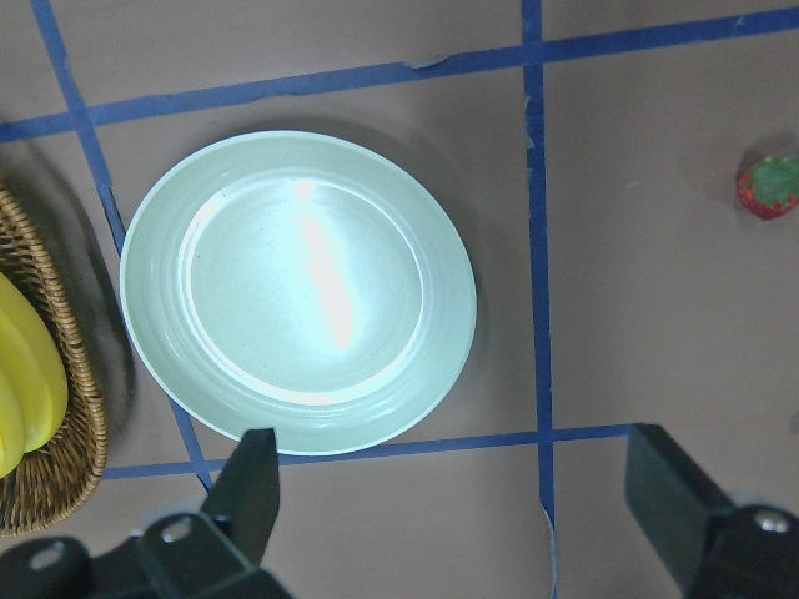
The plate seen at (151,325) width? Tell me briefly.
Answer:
7.7 inches, roughly.
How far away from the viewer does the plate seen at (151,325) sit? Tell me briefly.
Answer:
Looks like 13.3 inches.
